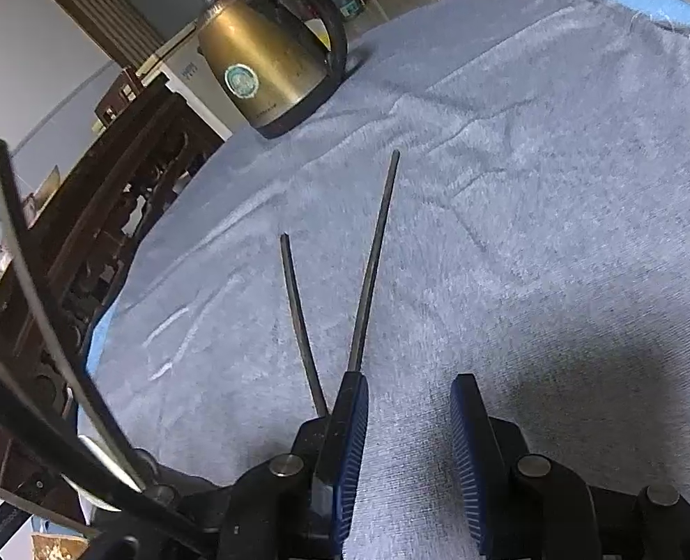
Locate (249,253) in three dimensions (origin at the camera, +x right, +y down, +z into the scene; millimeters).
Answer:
(-94, -26, 417)

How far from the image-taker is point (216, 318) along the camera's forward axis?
38.6 centimetres

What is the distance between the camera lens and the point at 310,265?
0.33m

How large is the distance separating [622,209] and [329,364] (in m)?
0.19

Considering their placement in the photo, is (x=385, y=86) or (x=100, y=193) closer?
(x=385, y=86)

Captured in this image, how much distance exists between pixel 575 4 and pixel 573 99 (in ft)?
0.59

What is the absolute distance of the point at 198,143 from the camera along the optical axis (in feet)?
3.33

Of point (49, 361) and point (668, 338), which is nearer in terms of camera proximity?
point (668, 338)

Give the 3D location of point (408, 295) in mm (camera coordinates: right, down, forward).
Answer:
(37, 9, 252)

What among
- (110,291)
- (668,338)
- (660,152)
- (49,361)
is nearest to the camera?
(668,338)

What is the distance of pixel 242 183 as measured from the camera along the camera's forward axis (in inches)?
21.81

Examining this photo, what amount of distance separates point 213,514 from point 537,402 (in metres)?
0.14

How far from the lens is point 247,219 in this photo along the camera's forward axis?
46.9 centimetres

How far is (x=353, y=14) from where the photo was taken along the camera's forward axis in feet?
11.59

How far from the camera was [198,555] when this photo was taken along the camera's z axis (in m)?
0.07

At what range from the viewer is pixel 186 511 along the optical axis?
7.6 cm

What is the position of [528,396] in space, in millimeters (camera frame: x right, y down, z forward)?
(79, 52, 171)

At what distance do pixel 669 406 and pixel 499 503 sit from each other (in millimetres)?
112

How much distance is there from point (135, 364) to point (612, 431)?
1.583 ft

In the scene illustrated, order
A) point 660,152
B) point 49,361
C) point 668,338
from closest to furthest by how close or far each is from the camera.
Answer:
point 668,338 < point 660,152 < point 49,361

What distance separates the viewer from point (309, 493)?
78 mm

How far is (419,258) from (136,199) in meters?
0.73

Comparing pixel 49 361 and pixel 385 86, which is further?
pixel 49 361
